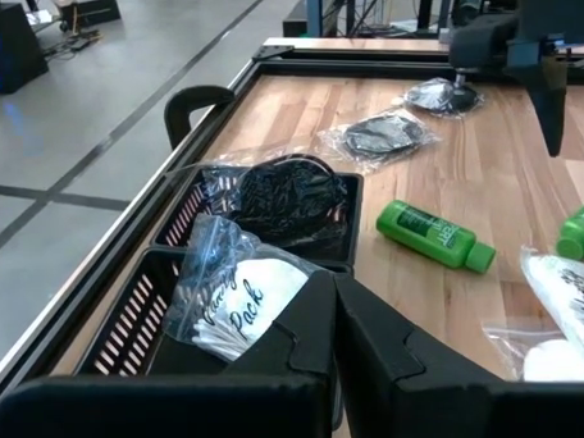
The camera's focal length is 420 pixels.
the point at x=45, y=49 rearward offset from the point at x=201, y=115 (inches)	134.6
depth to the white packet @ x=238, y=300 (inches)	11.2
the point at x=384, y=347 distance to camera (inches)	2.6
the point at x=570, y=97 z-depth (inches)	22.8
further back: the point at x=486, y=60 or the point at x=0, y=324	point at x=0, y=324
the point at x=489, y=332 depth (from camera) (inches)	12.0
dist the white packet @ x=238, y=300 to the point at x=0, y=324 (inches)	64.0
